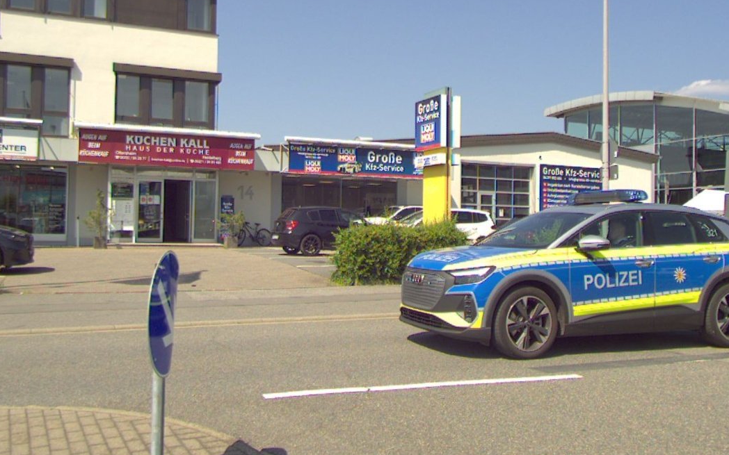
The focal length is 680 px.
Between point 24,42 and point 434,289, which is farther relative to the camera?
point 24,42

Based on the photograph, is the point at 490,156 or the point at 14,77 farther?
the point at 490,156

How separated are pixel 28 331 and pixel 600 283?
680cm

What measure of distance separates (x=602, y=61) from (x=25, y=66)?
20.4 m

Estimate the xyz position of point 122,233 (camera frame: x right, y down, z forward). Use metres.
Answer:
(-8.66, 0.21, 23.95)

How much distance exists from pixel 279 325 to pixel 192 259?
9.18 m

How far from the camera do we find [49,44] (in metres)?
23.7

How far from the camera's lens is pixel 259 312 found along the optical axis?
33.3 ft

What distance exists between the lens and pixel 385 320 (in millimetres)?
9857

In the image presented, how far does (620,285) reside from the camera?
25.3 feet

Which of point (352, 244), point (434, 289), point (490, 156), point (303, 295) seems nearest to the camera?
point (434, 289)

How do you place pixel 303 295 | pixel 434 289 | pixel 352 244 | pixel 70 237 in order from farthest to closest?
pixel 70 237, pixel 352 244, pixel 303 295, pixel 434 289

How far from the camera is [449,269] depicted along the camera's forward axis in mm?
7304

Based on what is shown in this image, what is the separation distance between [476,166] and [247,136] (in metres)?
17.3

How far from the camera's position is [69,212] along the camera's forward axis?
24.2 metres

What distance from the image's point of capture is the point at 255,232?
1066 inches

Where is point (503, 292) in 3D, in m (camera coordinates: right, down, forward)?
(1.40, 0.63, 7.09)

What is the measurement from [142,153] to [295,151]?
5.51 m

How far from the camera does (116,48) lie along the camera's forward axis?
24.7m

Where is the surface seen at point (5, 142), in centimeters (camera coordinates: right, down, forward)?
(-1139, -258, 2102)

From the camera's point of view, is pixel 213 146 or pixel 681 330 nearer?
pixel 681 330

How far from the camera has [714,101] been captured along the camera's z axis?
4157 cm

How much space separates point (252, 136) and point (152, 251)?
5.59m
